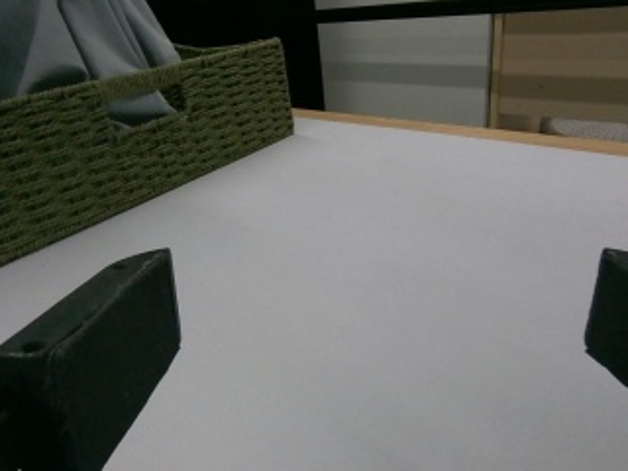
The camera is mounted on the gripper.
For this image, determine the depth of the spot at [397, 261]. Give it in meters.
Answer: 0.290 meters
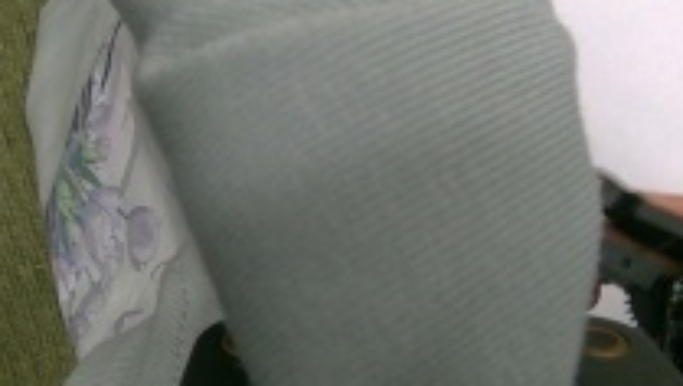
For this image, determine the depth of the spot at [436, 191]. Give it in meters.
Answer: 0.063 meters
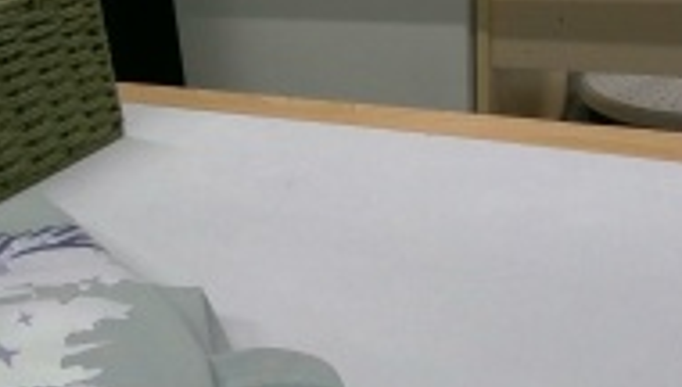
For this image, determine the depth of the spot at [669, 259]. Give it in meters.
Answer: 0.358 meters
